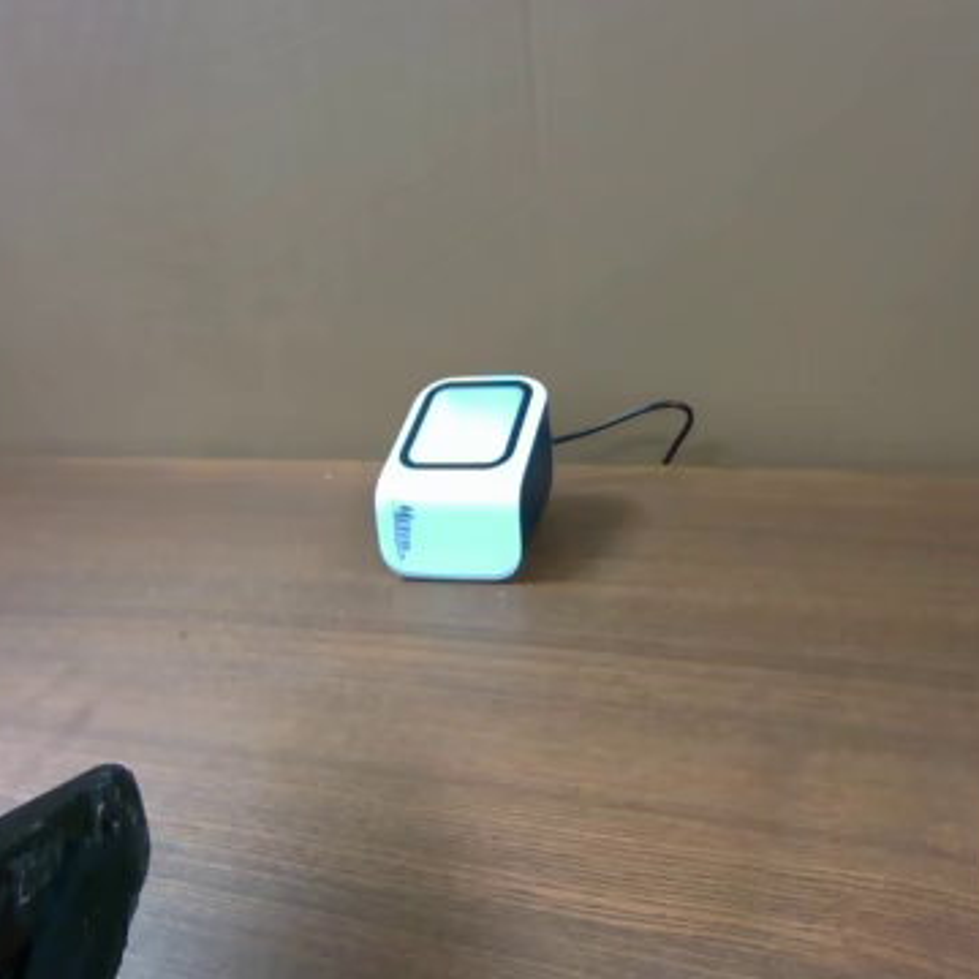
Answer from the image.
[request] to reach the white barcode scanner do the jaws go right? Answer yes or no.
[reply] No.
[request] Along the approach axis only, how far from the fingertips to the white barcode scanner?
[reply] 394 mm.
